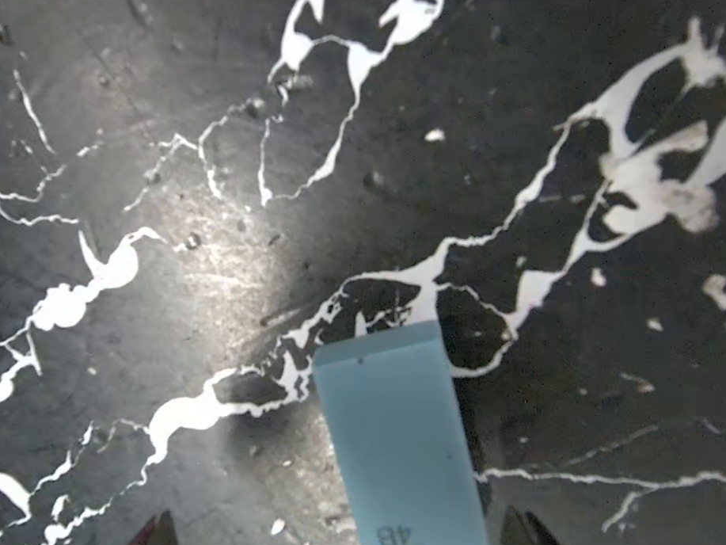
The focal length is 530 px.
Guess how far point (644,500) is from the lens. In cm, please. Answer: Approx. 11.2 centimeters
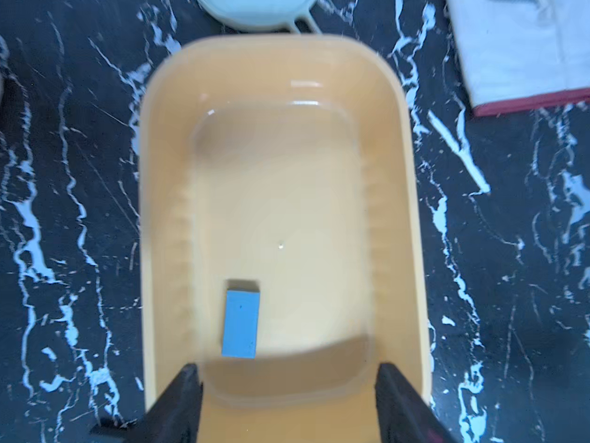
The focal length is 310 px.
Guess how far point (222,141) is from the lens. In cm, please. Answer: Approx. 24.4 centimeters
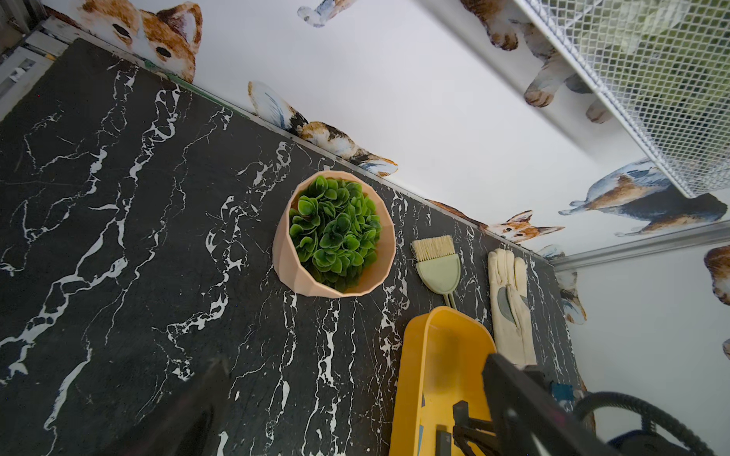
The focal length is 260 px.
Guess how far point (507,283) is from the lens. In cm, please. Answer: Approx. 61.5 centimeters
